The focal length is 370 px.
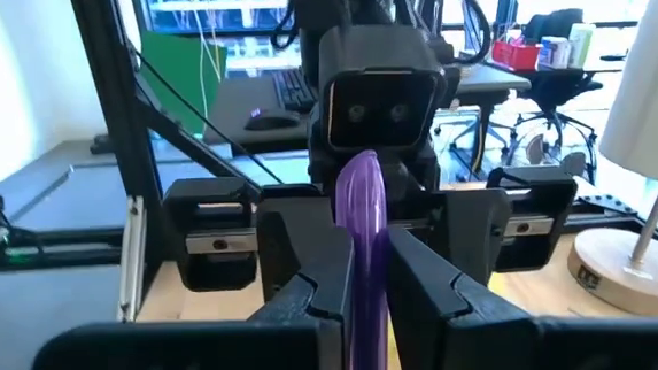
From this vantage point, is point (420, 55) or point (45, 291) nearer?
point (420, 55)

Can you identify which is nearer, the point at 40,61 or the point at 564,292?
the point at 564,292

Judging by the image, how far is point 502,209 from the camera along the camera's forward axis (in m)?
0.157

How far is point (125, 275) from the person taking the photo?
1.533 ft

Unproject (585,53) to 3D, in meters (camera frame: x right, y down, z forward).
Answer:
(1.436, -0.737, 2.011)

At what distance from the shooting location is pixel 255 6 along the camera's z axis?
3.322m

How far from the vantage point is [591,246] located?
49.5cm

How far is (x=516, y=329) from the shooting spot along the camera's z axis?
3.9cm

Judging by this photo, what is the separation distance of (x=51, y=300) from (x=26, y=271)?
9.1 cm

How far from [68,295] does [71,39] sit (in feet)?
11.048

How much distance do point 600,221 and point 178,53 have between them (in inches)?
121.00

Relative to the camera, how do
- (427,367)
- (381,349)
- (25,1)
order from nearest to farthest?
(427,367) < (381,349) < (25,1)

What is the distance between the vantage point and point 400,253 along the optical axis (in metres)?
0.085

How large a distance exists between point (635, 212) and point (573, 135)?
3183 mm

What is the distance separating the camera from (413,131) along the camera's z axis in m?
0.174

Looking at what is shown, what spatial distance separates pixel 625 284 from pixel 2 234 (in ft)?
2.747

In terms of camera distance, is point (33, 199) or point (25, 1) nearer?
point (33, 199)

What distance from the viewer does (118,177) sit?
2.901 metres

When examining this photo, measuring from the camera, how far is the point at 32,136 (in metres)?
3.144

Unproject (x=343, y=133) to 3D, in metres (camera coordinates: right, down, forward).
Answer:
(0.007, -0.024, 0.172)

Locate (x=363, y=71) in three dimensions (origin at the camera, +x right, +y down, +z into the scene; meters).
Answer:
(0.014, -0.045, 0.147)

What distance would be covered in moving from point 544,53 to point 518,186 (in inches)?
90.38

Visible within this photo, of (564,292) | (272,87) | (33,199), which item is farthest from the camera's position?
(33,199)
